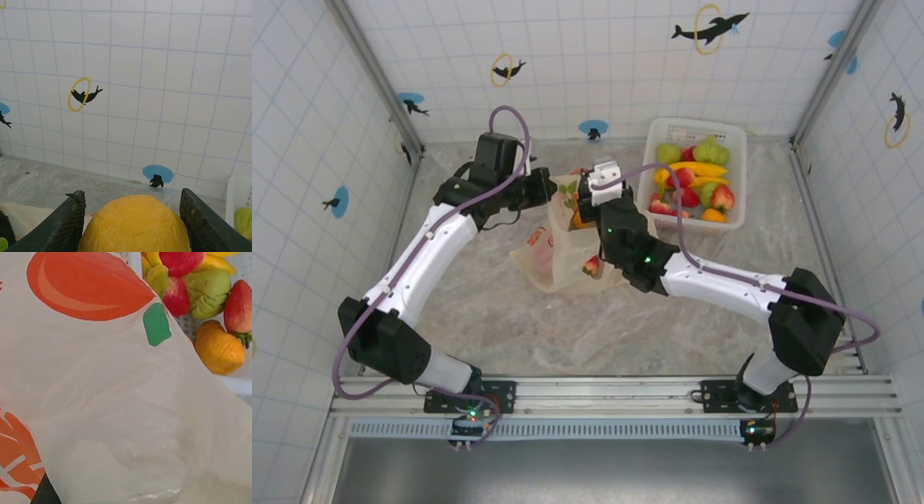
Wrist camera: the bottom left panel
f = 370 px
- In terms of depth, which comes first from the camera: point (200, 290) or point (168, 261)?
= point (168, 261)
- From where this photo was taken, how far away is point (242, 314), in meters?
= 0.484
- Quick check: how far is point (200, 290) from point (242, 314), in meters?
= 0.059
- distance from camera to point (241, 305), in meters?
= 0.486
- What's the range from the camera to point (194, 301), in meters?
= 0.504
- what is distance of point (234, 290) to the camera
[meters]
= 0.496
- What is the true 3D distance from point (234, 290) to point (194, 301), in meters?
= 0.051
